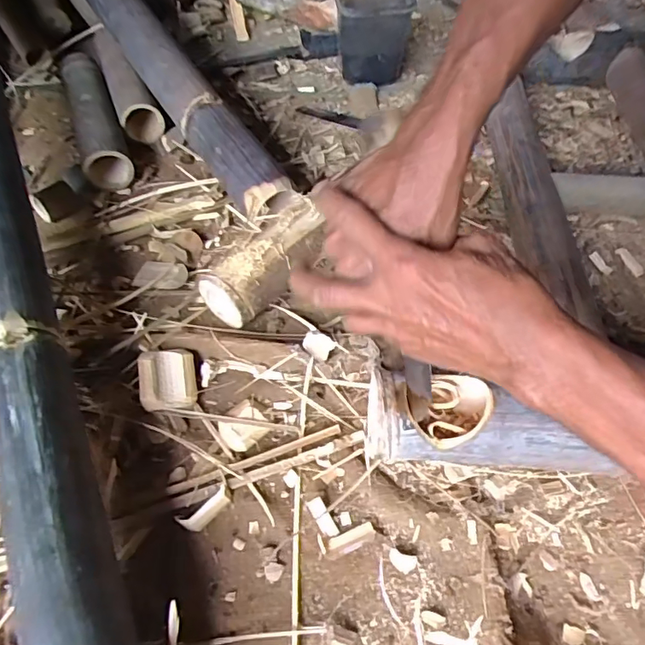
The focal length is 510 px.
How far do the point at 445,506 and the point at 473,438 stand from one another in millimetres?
63

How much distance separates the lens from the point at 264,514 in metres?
0.410

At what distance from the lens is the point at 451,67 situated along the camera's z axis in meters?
0.302

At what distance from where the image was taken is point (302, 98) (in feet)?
2.510

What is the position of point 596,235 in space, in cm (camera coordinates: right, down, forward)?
(32.9, -10.4, 60.8)

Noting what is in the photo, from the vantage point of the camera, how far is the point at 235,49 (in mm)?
856

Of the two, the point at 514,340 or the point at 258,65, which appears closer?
the point at 514,340

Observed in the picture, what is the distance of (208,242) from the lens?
0.581 meters

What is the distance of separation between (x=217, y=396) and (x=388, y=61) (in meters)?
0.571

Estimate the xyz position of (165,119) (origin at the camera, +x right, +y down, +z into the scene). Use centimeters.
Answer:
(-20.3, -26.4, 65.7)

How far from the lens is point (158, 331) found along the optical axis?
0.499 meters

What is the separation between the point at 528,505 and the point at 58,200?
58.4 centimetres

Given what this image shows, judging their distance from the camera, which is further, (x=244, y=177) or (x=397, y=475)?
(x=244, y=177)

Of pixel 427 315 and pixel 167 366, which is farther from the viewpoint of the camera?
pixel 167 366

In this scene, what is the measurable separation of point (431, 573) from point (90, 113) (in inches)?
24.84

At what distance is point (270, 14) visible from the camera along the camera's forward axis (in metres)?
0.892

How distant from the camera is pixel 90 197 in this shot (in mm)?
618

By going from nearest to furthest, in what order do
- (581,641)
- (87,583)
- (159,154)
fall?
(87,583), (581,641), (159,154)

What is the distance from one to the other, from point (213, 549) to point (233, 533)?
0.060 ft

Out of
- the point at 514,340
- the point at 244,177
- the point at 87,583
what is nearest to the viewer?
the point at 514,340

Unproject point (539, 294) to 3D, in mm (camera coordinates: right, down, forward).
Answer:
(122, -16, 285)

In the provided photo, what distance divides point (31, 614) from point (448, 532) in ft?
0.943

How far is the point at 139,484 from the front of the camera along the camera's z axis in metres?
0.420
